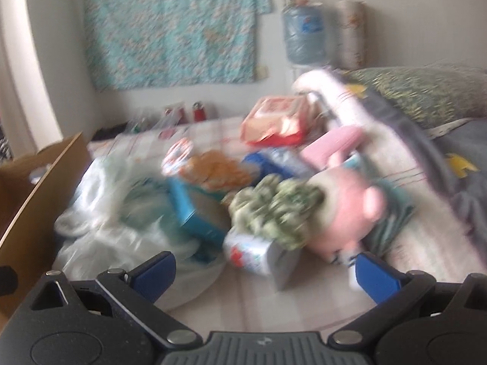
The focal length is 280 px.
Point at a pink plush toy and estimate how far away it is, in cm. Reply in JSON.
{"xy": [349, 211], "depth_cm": 26.8}
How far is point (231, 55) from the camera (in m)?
1.810
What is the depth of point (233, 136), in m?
0.635
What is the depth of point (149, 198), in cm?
32.8
